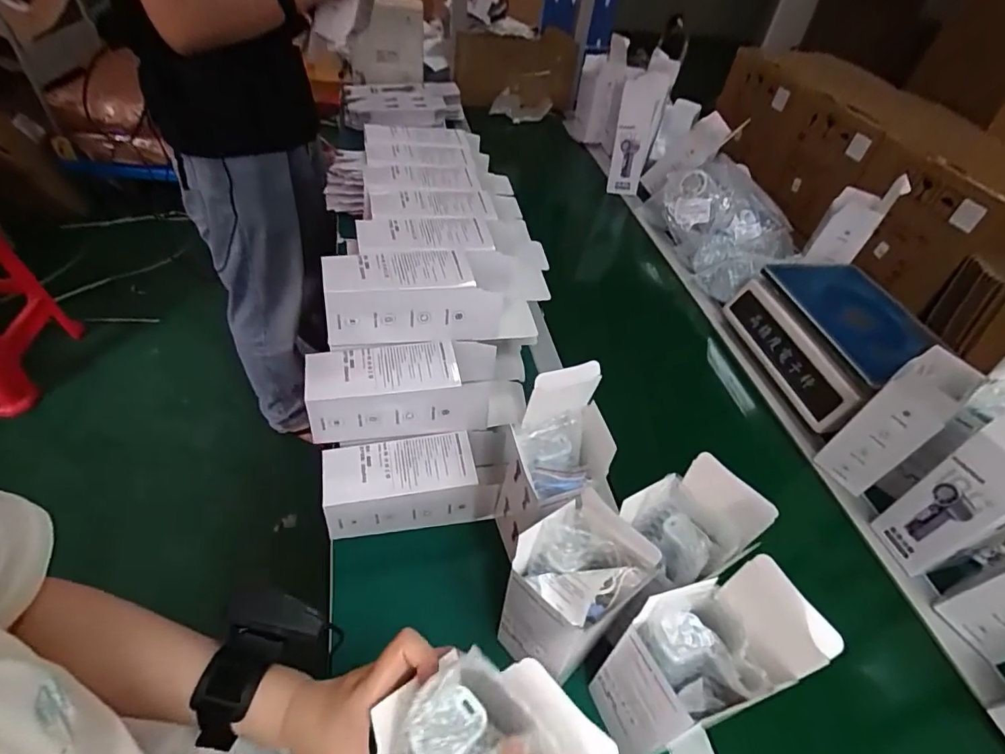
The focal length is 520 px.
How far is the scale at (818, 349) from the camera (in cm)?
81.4
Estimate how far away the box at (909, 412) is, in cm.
65.9
